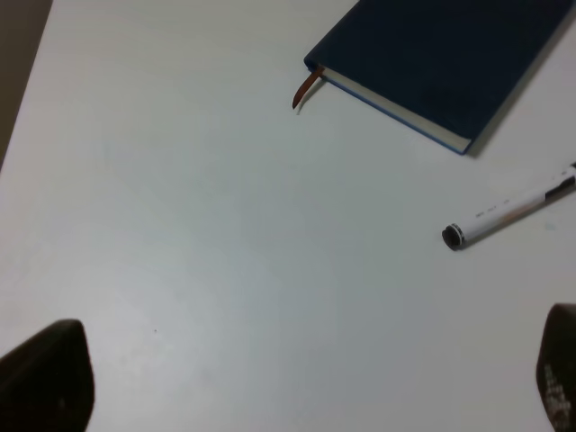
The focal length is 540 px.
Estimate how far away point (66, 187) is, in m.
0.41
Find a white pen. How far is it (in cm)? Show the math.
Position in the image: (459, 234)
Edge pixels: (508, 198), (518, 218)
Span in pixels = sqrt((518 - 508)**2 + (218 - 198)**2) = 22 px
Physical span ~ 1.5 cm
Distance = focal length * physical span / span in pixels = 540 * 1.5 / 22 = 36.8 cm
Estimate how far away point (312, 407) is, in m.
0.34
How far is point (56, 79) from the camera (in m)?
0.46
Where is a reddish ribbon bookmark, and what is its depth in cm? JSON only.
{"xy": [317, 74], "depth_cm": 44.6}
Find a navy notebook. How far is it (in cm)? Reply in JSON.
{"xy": [436, 63], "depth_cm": 43.9}
